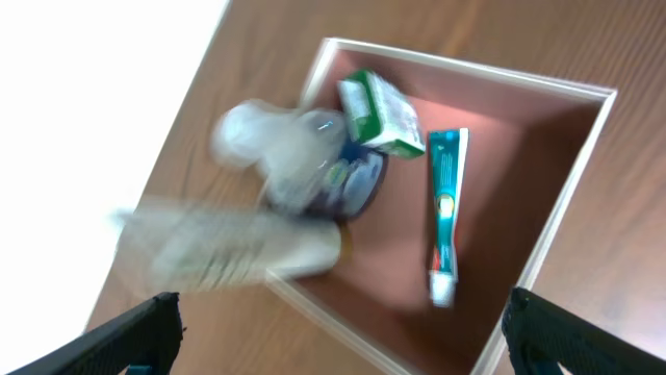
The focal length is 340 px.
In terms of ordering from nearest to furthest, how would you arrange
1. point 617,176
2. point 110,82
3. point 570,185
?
point 570,185 < point 617,176 < point 110,82

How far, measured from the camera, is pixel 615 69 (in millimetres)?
248

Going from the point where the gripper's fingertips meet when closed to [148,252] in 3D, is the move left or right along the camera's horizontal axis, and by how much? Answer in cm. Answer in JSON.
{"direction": "left", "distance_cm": 8.2}

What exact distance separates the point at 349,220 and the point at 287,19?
0.268m

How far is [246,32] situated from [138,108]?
0.173 m

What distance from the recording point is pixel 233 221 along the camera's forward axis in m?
0.212

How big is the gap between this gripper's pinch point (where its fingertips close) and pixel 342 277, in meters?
0.233

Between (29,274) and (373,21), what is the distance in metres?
0.523

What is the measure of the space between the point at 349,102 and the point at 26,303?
507 millimetres

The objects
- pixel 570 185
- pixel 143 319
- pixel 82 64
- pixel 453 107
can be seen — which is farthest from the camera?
pixel 82 64

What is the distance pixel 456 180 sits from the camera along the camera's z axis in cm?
27.5

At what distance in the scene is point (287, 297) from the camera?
35.1 cm

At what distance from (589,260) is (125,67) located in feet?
1.667

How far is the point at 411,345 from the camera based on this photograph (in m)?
0.247

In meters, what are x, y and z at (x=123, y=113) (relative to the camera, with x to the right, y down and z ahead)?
(-0.272, -0.096, 0.429)

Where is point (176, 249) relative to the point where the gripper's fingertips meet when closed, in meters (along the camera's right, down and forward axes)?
(-0.076, -0.004, 0.068)

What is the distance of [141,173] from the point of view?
1.587 feet

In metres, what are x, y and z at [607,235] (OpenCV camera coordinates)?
(0.191, 0.033, 0.235)

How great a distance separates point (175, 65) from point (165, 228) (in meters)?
0.360

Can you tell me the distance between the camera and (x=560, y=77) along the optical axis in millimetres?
264

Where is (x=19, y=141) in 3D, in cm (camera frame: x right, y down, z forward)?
(-34.1, -5.1, 36.0)

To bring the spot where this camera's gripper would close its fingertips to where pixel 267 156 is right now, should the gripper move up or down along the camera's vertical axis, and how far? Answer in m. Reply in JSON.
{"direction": "up", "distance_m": 0.053}

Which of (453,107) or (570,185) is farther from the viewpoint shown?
(453,107)

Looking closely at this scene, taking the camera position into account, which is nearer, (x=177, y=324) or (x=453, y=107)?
(x=177, y=324)

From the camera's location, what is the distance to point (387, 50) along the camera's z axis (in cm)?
23.8

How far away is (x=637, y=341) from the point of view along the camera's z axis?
219 mm

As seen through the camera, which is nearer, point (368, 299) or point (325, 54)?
point (325, 54)
